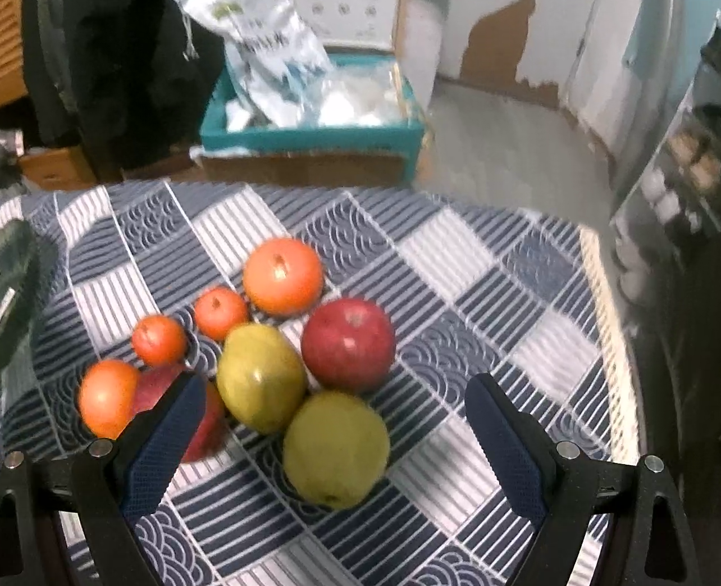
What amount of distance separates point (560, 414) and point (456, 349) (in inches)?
4.44

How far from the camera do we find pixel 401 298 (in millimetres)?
312

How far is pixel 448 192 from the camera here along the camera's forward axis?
0.942 metres

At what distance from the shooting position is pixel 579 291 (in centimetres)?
30.6

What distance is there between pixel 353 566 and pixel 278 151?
512 millimetres

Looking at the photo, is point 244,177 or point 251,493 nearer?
point 251,493

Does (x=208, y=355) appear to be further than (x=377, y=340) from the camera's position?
Yes

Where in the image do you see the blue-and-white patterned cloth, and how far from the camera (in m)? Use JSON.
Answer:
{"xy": [464, 269], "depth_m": 0.328}

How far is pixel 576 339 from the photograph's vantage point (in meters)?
0.281

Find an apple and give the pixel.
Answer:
[155,398]

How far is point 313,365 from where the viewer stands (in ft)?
0.775

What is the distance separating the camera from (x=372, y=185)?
56.6 cm

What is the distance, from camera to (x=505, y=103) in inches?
52.45

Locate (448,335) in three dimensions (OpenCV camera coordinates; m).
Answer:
(0.078, 0.037, 0.297)

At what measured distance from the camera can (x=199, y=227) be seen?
32.0 cm

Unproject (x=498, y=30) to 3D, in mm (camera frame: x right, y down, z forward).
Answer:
(637, -1145, 1117)

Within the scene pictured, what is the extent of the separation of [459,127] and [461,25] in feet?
1.799

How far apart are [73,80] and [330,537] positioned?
2.501 ft

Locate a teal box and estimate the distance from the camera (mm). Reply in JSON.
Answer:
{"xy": [306, 137], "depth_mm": 467}
